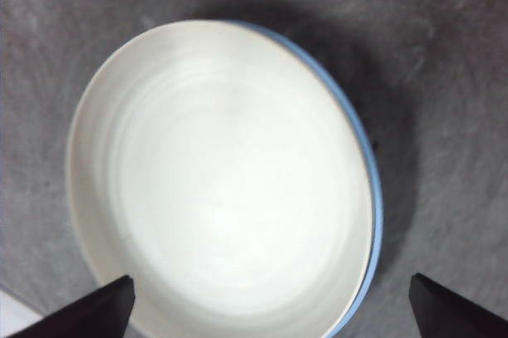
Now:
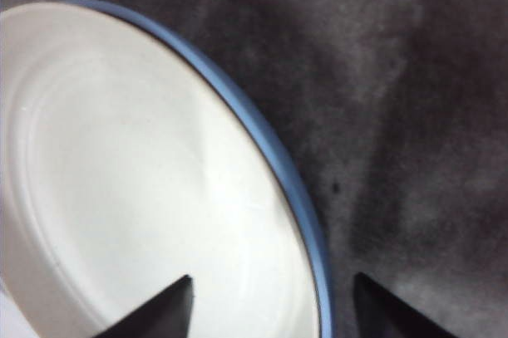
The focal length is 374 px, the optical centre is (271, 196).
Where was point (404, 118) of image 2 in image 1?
[423, 94]
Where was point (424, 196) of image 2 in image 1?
[436, 143]
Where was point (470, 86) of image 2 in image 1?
[462, 72]
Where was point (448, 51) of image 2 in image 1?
[449, 53]
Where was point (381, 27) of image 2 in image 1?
[409, 41]
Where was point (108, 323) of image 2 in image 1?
[166, 285]
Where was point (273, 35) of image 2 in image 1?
[337, 46]
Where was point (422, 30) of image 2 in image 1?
[434, 41]
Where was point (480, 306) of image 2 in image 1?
[473, 215]
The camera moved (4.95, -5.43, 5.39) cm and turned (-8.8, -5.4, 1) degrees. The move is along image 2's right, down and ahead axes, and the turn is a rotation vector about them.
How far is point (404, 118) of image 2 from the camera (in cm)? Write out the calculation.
Same point in image 1: (423, 94)
Lens distortion: small
With the camera's turn undone = (423, 94) rotated by (8.8, 5.4, -1) degrees = (474, 19)
Parallax in y = 19 - 118 = -99 px
Pixels from centre = 19 - 196 = -177 px
Depth = (focal length * move down - pixels from centre * move ahead) / parallax = (374 * (-5.43) - (-177) * 5.39) / (-99) = (-2030.82 - (-954.03)) / (-99) = -1076.79 / (-99) = 10.9 cm
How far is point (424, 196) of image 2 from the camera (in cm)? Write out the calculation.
Same point in image 1: (436, 143)
Lens distortion: small
With the camera's turn undone = (436, 143) rotated by (8.8, 5.4, -1) degrees = (486, 75)
Parallax in y = 75 - 196 = -121 px
Pixels from centre = 75 - 196 = -121 px
Depth = (focal length * move down - pixels from centre * move ahead) / parallax = (374 * (-5.43) - (-121) * 5.39) / (-121) = (-2030.82 - (-652.19)) / (-121) = -1378.63 / (-121) = 11.4 cm
